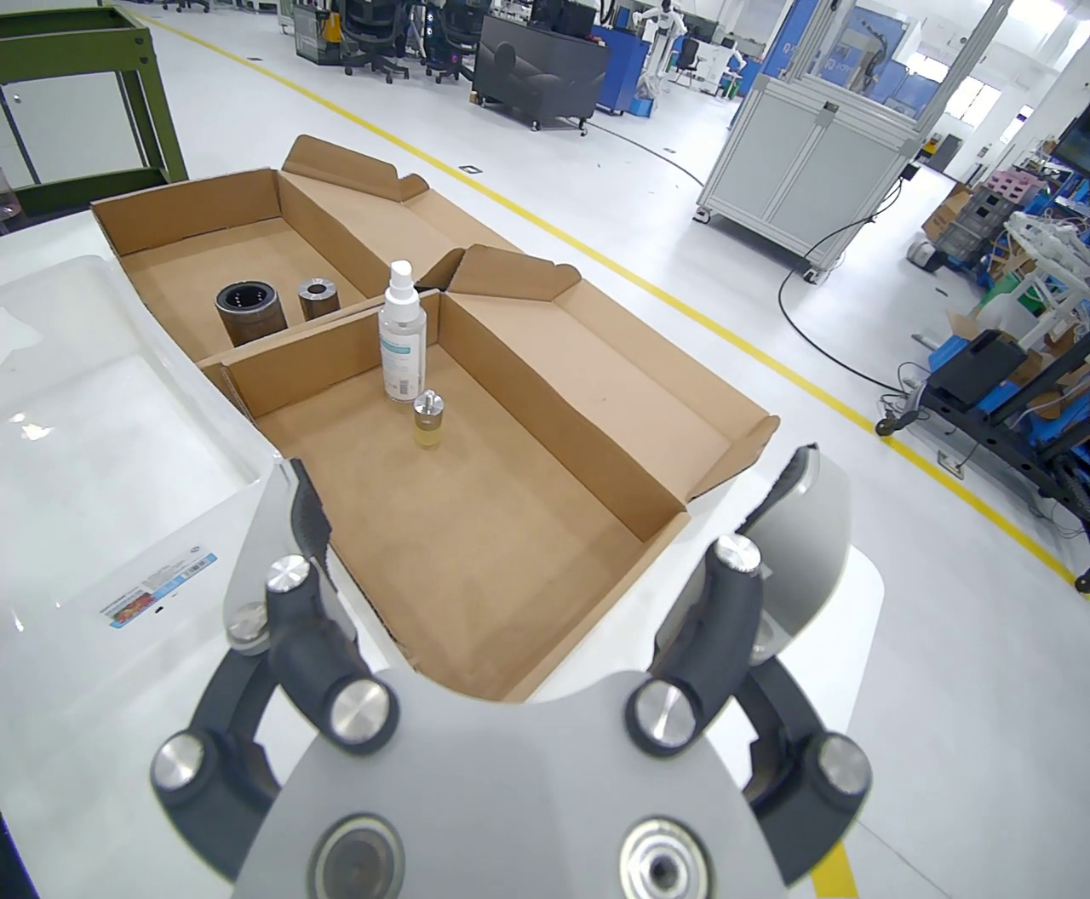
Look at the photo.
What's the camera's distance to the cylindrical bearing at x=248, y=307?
35.3cm
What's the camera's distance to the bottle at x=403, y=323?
34.0cm
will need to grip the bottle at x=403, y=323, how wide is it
4.0cm
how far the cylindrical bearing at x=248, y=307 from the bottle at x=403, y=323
14.6cm
